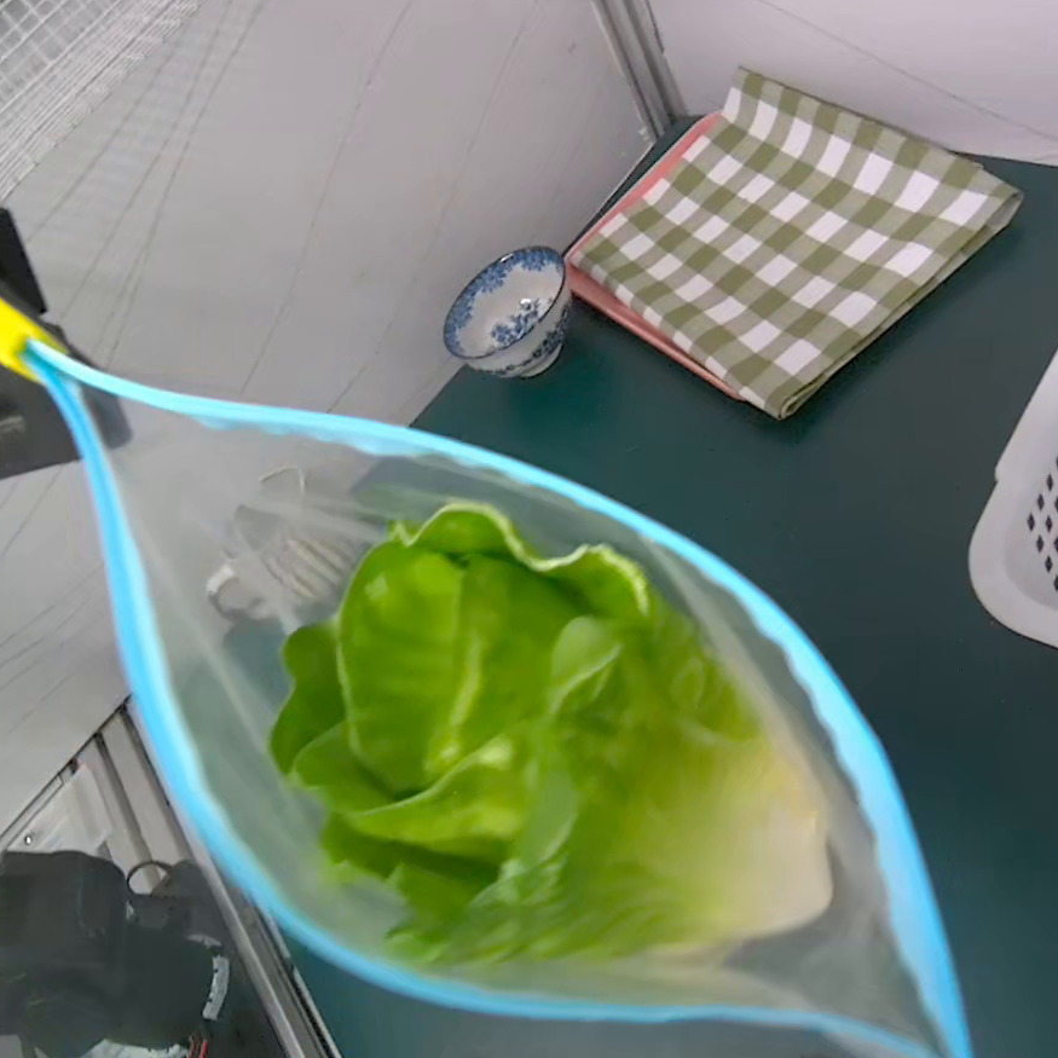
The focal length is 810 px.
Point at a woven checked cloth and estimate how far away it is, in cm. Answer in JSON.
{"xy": [813, 219], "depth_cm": 66.1}
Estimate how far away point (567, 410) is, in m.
0.69
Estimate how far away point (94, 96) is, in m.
0.56
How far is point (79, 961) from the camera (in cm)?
42.4
